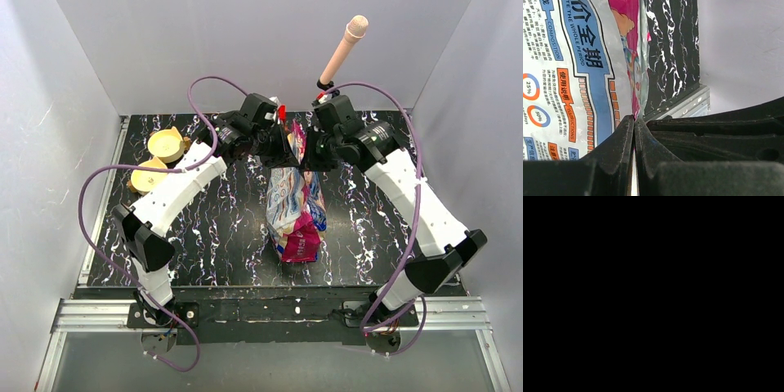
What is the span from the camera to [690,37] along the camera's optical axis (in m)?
0.629

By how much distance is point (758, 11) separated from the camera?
1.761ft

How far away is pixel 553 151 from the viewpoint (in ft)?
0.724

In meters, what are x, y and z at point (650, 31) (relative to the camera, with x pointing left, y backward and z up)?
(0.006, -0.518, 0.153)

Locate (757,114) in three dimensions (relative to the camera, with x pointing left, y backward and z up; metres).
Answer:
(-0.058, -0.131, -0.009)

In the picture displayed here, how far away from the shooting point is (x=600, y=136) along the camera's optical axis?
19.6 cm

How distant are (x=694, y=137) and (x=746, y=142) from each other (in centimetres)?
2.9

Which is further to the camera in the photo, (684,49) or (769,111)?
(684,49)

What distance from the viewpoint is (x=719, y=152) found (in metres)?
0.117

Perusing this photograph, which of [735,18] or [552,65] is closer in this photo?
[552,65]

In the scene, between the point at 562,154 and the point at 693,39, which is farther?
the point at 693,39

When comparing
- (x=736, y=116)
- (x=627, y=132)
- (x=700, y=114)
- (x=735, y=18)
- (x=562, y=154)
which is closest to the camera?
(x=627, y=132)

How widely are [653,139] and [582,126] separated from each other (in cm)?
11.5

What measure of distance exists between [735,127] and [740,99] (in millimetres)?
583

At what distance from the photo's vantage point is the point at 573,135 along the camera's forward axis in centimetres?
20.5

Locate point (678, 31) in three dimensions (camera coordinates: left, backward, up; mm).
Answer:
(-64, -587, 170)

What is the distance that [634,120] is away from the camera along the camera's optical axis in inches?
5.36

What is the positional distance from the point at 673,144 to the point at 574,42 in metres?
0.101

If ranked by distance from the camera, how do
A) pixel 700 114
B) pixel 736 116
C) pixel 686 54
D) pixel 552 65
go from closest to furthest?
1. pixel 736 116
2. pixel 552 65
3. pixel 686 54
4. pixel 700 114

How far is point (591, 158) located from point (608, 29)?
9.4cm

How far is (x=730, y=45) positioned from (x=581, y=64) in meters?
0.530

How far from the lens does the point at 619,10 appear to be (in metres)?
0.132

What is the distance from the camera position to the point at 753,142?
0.116 meters
